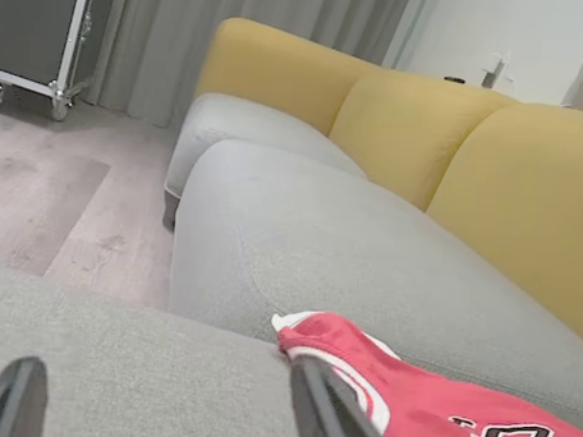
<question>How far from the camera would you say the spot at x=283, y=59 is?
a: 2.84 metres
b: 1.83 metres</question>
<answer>a: 2.84 metres</answer>
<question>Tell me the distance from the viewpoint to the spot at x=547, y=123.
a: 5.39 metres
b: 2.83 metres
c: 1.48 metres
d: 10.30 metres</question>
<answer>c: 1.48 metres</answer>
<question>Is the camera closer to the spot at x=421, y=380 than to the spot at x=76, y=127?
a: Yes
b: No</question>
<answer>a: Yes</answer>
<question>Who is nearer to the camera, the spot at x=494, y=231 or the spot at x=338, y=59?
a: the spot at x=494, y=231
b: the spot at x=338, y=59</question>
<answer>a: the spot at x=494, y=231</answer>
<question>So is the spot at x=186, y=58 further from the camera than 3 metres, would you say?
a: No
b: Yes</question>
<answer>b: Yes</answer>
